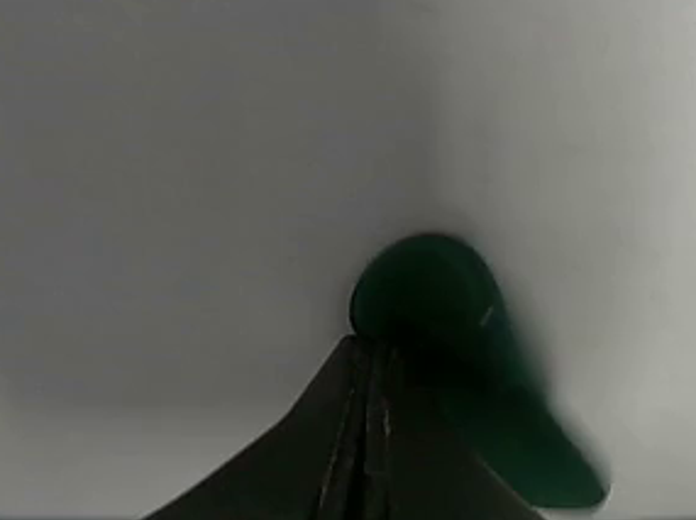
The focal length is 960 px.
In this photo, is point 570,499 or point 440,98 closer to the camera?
point 440,98

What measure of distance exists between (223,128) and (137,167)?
13 mm

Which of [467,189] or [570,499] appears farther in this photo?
[570,499]

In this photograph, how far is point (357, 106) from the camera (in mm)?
126

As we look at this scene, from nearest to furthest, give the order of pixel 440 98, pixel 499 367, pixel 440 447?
pixel 440 447
pixel 440 98
pixel 499 367

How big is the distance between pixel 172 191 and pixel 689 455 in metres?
0.102

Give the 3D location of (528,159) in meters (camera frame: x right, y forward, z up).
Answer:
(0.025, 0.131, 0.014)

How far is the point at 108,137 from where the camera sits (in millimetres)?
129

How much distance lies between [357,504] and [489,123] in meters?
0.059

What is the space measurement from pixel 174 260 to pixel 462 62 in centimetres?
5.1

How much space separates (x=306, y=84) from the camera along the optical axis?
12.5 cm

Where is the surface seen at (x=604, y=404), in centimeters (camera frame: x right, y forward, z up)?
(4.3, 15.9, -2.4)

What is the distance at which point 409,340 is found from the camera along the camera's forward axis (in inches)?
5.68

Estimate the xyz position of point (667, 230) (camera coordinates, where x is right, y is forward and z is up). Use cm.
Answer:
(4.7, 13.8, 0.4)

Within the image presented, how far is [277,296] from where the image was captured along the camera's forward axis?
0.145 m

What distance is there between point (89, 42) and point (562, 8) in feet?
0.195

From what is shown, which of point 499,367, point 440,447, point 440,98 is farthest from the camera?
point 499,367

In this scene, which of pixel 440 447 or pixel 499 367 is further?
pixel 499 367

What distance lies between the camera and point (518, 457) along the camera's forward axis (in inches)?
6.25

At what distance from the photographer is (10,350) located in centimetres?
15.1

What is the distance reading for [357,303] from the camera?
144mm

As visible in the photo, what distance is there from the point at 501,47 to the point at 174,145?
1.78 inches

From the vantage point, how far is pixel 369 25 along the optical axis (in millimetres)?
120
